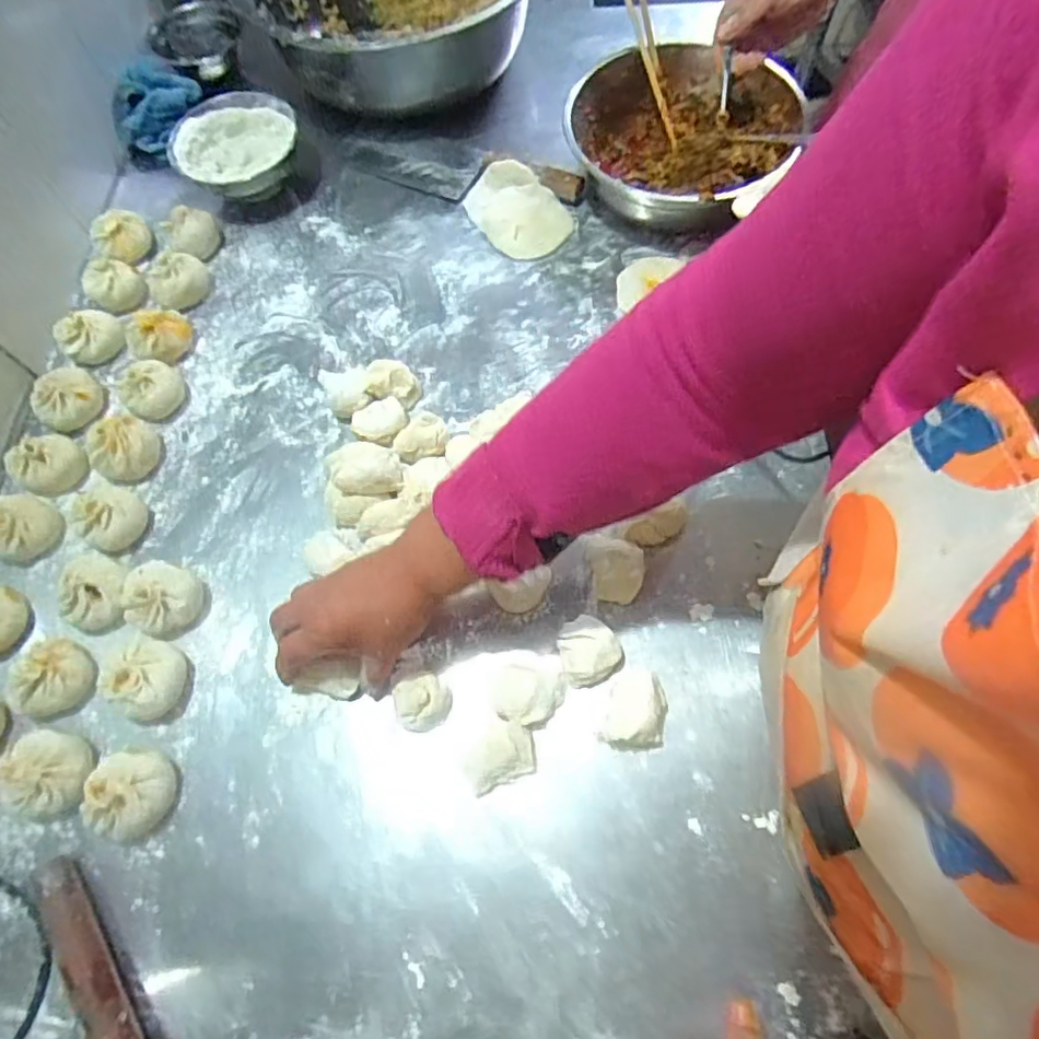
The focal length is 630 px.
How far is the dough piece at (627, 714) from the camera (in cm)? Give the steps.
Edge pixels: (632, 669), (632, 750)
Actual span: about 6.2 cm
Apparent span = 750 - 669 = 81 px
Distance from the camera = focal length * actual span / apparent span = 630 * 6.2 / 81 = 48.2 cm
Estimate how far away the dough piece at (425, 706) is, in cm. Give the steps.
Edge pixels: (391, 696), (452, 696)
Actual span: about 4.9 cm
Apparent span = 452 - 391 = 61 px
Distance from the camera = focal length * actual span / apparent span = 630 * 4.9 / 61 = 50.6 cm
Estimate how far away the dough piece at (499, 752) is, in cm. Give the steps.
Edge pixels: (463, 768), (533, 737)
Actual span: about 5.8 cm
Apparent span = sqrt((533 - 463)^2 + (768 - 737)^2) = 77 px
Distance from the camera = focal length * actual span / apparent span = 630 * 5.8 / 77 = 47.5 cm
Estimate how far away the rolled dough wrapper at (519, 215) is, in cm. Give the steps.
Edge pixels: (483, 171), (558, 248)
Actual span: about 12.2 cm
Apparent span = sqrt((558 - 483)^2 + (248 - 171)^2) = 107 px
Distance from the camera = focal length * actual span / apparent span = 630 * 12.2 / 107 = 71.8 cm
